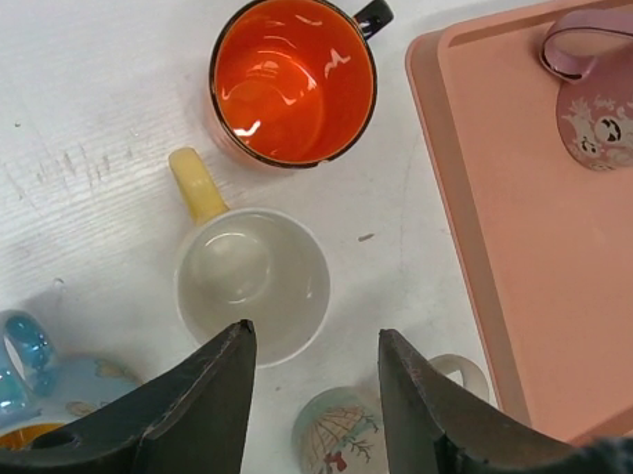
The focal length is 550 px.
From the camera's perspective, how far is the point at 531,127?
40.5 cm

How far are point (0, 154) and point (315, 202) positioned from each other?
194 mm

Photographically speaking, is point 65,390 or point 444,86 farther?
point 444,86

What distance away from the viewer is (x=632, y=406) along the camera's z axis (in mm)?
445

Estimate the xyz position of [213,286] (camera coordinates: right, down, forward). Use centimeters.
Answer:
(-6.8, 3.3, 36.0)

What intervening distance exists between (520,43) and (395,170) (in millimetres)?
130

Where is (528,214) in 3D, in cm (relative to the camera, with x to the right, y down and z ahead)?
(16.1, -1.7, 40.8)

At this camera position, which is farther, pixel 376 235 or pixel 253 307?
pixel 376 235

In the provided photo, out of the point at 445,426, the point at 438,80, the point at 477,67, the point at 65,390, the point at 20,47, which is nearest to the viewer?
the point at 445,426

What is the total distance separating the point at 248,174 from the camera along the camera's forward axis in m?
0.364

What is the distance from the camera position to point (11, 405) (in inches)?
9.28

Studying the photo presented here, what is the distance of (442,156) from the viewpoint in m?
0.387

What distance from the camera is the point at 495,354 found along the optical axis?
1.332 ft

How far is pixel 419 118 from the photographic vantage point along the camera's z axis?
1.295 ft

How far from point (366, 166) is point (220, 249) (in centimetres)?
11.7

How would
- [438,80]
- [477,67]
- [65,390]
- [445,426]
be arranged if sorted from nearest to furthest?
[445,426] < [65,390] < [438,80] < [477,67]

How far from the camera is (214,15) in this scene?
35.4 centimetres

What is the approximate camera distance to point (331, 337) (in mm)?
385

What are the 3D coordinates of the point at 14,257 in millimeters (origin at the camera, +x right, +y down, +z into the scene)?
(-181, 13, 329)

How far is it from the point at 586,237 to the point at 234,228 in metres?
0.275

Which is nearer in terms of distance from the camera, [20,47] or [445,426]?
[445,426]

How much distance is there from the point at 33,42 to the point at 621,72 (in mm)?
361

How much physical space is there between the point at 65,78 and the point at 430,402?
321 millimetres
